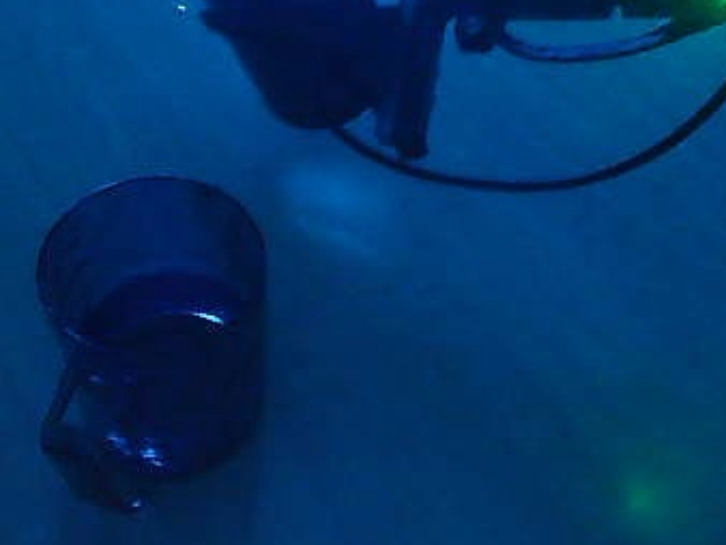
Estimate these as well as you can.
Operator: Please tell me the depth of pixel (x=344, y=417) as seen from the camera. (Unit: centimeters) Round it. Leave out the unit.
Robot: 41
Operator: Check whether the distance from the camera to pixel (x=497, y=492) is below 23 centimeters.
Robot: no
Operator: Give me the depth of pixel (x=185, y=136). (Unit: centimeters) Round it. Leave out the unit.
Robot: 50
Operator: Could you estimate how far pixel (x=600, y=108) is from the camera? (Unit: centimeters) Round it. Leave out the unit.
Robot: 53
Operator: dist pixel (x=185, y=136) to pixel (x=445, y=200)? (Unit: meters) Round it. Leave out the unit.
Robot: 0.14
